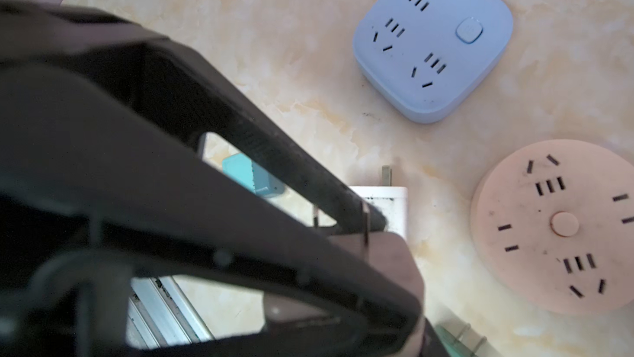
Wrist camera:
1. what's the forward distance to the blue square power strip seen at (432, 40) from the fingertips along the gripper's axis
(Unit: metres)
Close to 0.171 metres.
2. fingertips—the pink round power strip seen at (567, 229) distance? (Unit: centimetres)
16.2 centimetres away.
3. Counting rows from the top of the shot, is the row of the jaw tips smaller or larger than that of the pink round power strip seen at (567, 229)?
The row number is larger for the jaw tips.
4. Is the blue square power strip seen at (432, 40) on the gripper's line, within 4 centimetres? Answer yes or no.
No.
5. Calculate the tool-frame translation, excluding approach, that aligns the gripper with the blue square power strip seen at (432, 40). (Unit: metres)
Go 0.064 metres right and 0.072 metres up.
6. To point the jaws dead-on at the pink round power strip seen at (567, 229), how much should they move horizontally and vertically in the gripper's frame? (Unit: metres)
Go 0.137 metres right and 0.022 metres down.
